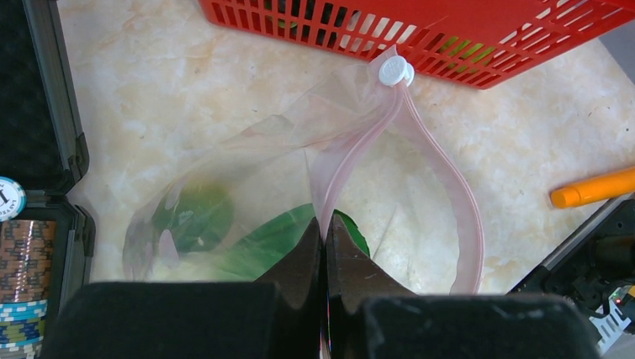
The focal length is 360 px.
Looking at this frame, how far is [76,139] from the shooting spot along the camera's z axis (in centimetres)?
33.7

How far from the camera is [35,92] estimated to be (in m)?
0.308

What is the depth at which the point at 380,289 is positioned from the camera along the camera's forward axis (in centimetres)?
8.0

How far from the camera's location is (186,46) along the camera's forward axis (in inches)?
17.38

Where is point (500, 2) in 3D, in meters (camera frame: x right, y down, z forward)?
(0.160, -0.155, 0.310)

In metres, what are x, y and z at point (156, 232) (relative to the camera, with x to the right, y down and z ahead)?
(-0.174, 0.057, 0.397)

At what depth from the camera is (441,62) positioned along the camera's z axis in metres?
0.439

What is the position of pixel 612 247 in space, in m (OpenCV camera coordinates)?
(0.363, 0.084, 0.432)

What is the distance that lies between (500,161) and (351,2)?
0.290 metres

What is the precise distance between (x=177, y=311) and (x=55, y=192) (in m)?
0.377

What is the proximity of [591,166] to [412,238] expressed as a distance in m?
0.298

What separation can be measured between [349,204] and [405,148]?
10.6 cm

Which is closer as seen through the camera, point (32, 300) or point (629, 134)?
point (32, 300)

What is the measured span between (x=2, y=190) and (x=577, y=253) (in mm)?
638

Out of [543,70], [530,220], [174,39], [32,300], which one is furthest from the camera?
[543,70]

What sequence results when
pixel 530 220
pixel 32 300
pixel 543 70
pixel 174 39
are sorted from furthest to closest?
pixel 543 70 > pixel 530 220 > pixel 174 39 > pixel 32 300

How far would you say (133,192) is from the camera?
399 mm

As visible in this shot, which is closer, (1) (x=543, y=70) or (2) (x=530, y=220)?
(2) (x=530, y=220)

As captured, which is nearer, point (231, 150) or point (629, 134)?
point (231, 150)

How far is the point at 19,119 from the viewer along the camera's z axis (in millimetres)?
318

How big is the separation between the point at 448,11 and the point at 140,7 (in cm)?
35.8

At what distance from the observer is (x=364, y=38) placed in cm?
41.1

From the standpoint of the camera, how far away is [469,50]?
15.78 inches
